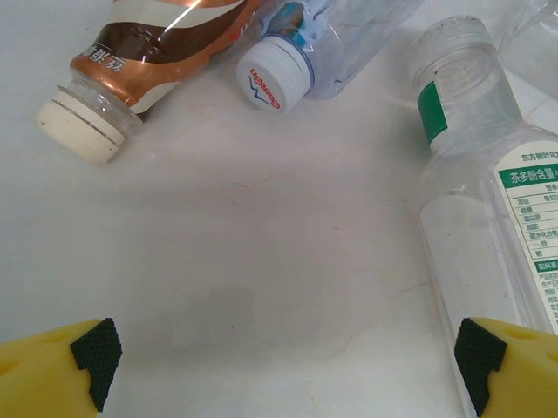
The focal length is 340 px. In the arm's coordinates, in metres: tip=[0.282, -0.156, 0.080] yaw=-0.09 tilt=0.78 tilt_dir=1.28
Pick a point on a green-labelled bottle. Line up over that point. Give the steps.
Green-labelled bottle: at (497, 191)
Spot straight below the gripper: (257, 329)
Gap right in the image: about 0.082 m
Gap up in the image: about 0.049 m
Image right, in the arm's axes = (cos(yaw), sin(yaw)) = (cos(-0.09), sin(-0.09)) = (0.996, -0.090)
Image up, in the arm's axes = (-sin(yaw), cos(yaw)) = (0.090, 0.996)
Move = gap right * image right + gap up * image up = 0.082 * (0.996, -0.090) + 0.049 * (0.090, 0.996) = (0.086, 0.041) m
Target = tip + move = (0.282, -0.156) + (0.086, 0.041) = (0.368, -0.115) m
Length of the move = sqrt(0.086^2 + 0.041^2) = 0.095 m
Lined up before moving (within 0.02 m)? 0.095 >= 0.02, so no
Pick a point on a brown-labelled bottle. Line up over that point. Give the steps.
Brown-labelled bottle: at (148, 61)
Spot straight below the gripper: (257, 329)
Gap right in the image: about -0.052 m
Gap up in the image: about 0.107 m
Image right, in the arm's axes = (cos(yaw), sin(yaw)) = (cos(-0.09), sin(-0.09)) = (0.996, -0.090)
Image up, in the arm's axes = (-sin(yaw), cos(yaw)) = (0.090, 0.996)
Move = gap right * image right + gap up * image up = -0.052 * (0.996, -0.090) + 0.107 * (0.090, 0.996) = (-0.042, 0.111) m
Target = tip + move = (0.282, -0.156) + (-0.042, 0.111) = (0.240, -0.045) m
Length of the move = sqrt((-0.042)^2 + 0.111^2) = 0.119 m
Lined up before moving (within 0.02 m)? 0.119 >= 0.02, so no
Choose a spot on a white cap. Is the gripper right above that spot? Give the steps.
White cap: at (275, 77)
Spot straight below the gripper: (257, 329)
Gap right in the image: about 0.001 m
Gap up in the image: about 0.102 m
Image right, in the arm's axes = (cos(yaw), sin(yaw)) = (cos(-0.09), sin(-0.09)) = (0.996, -0.090)
Image up, in the arm's axes = (-sin(yaw), cos(yaw)) = (0.090, 0.996)
Move = gap right * image right + gap up * image up = 0.001 * (0.996, -0.090) + 0.102 * (0.090, 0.996) = (0.010, 0.102) m
Target = tip + move = (0.282, -0.156) + (0.010, 0.102) = (0.292, -0.054) m
Length of the move = sqrt(0.010^2 + 0.102^2) = 0.102 m
Lined up (within 0.02 m)? 0.102 >= 0.02, so no
